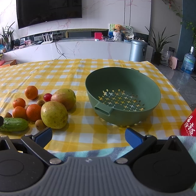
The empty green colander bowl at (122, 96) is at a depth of 0.366 m.
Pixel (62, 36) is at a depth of 1.732 m.
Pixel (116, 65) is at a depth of 0.569 m.
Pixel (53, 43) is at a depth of 1.566 m.
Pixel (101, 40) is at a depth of 1.636 m.
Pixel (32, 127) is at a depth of 0.250 m.
